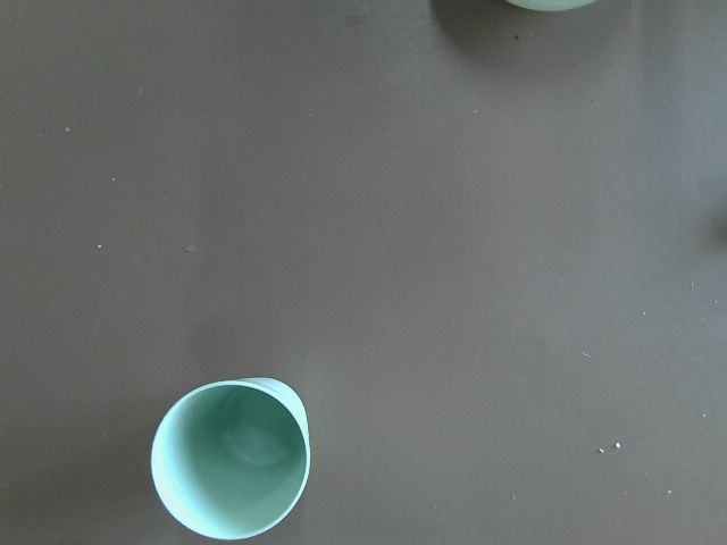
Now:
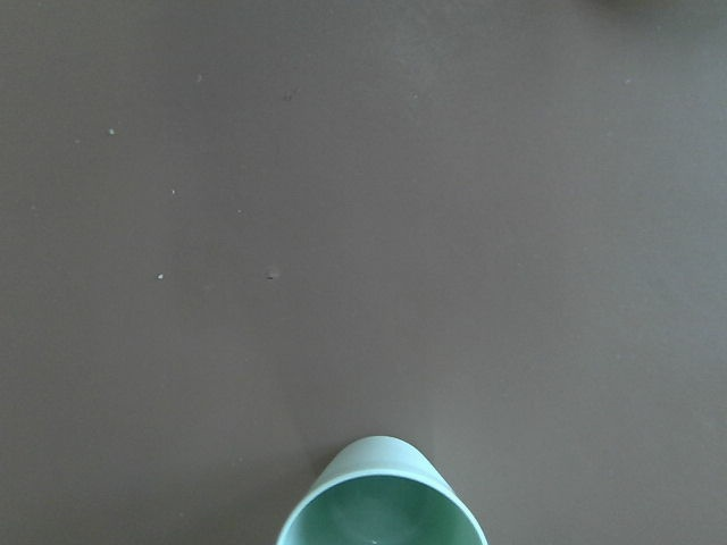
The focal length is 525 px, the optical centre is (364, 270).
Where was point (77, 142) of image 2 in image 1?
[39, 136]
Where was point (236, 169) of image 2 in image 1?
[165, 164]
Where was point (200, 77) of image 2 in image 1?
[140, 90]
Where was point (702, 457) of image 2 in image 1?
[517, 405]
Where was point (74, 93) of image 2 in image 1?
[39, 97]
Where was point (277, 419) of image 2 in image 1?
[186, 363]
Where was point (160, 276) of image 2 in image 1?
[99, 246]
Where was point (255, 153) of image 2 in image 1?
[180, 152]
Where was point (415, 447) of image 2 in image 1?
[293, 390]
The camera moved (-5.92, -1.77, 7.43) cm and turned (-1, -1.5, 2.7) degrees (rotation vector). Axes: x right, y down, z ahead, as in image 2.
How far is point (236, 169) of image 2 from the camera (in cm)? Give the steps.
In image 1: (165, 164)
Lens distortion: small
With the camera's turn undone = (165, 164) rotated by (1, 1.5, -2.7) degrees = (175, 165)
Shift in x = 175 − 236 = -61 px
Pixels from centre = 175 − 364 = -189 px
Depth = (focal length × move right − pixels from centre × move ahead) / shift = (525 × (-5.92) − (-189) × 7.43) / (-61) = (-3108 − (-1404.27)) / (-61) = -1703.73 / (-61) = 27.9 cm
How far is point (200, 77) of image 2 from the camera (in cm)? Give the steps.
In image 1: (140, 90)
Lens distortion: small
With the camera's turn undone = (140, 90) rotated by (1, 1.5, -2.7) degrees = (146, 92)
Shift in x = 146 − 200 = -54 px
Pixels from centre = 146 − 364 = -218 px
Depth = (focal length × move right − pixels from centre × move ahead) / shift = (525 × (-5.92) − (-218) × 7.43) / (-54) = (-3108 − (-1619.74)) / (-54) = -1488.26 / (-54) = 27.6 cm
